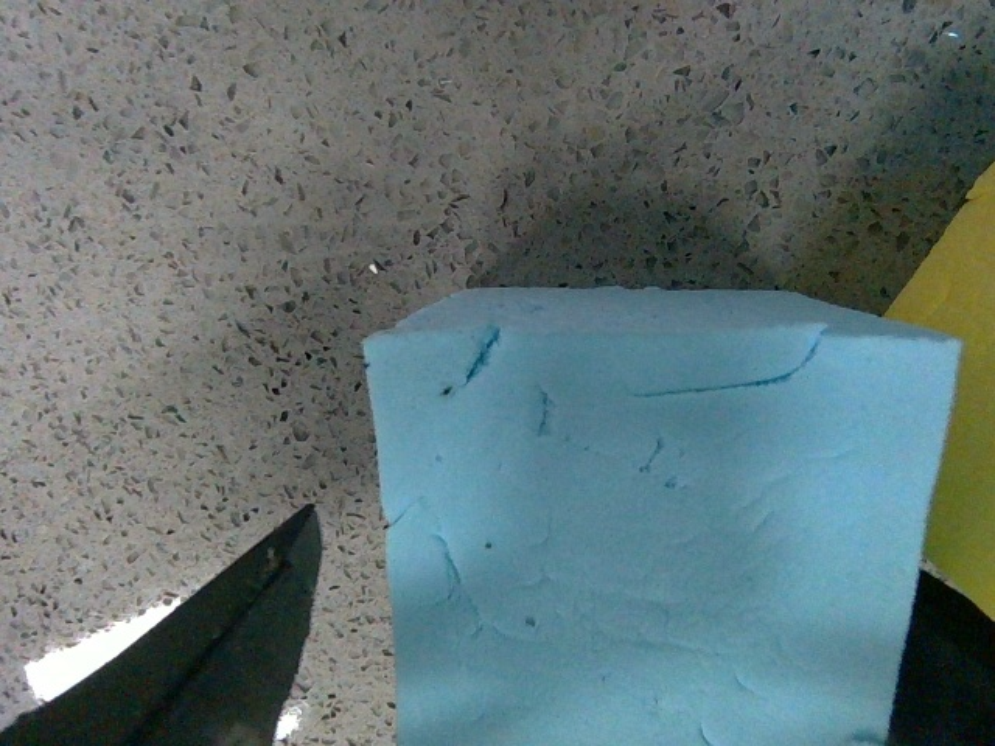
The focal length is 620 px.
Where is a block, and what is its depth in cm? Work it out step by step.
Position in the image: (661, 530)
Opposite edges: (384, 516), (925, 516)
Size in the image = 925 - 384 = 541 px
Actual size ~ 5.8 cm
Depth = focal length * actual size / size in the image = 620 * 5.8 / 541 = 6.6 cm
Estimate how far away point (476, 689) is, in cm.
7.3
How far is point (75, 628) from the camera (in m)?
0.15
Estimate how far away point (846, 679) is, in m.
0.07
